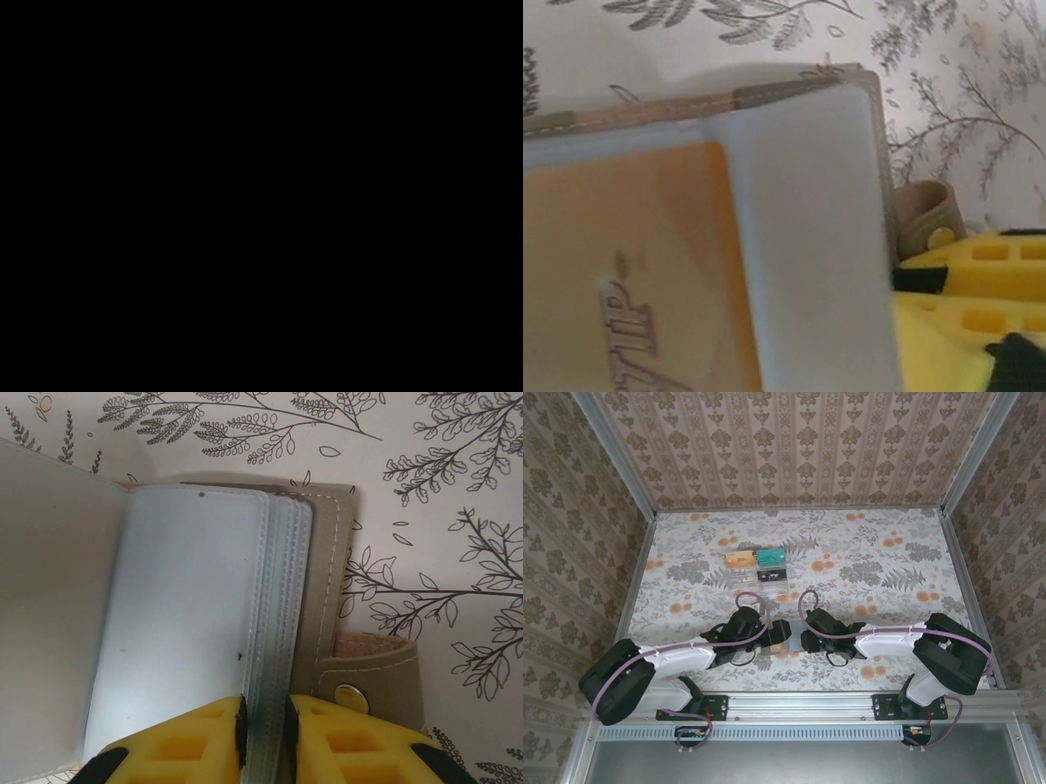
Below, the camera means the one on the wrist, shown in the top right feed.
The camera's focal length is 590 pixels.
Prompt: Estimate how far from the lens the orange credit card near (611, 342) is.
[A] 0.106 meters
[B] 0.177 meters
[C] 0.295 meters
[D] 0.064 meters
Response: [A] 0.106 meters

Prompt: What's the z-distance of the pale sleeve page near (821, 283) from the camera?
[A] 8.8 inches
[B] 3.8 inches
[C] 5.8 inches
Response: [C] 5.8 inches

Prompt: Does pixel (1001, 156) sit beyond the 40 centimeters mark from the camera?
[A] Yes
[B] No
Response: [B] No

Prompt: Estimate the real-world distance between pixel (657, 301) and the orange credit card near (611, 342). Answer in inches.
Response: 0.5 inches

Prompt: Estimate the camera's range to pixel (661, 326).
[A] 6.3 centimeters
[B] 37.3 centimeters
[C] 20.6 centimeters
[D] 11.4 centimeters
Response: [D] 11.4 centimeters

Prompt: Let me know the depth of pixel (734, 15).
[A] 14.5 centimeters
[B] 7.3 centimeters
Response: [A] 14.5 centimeters

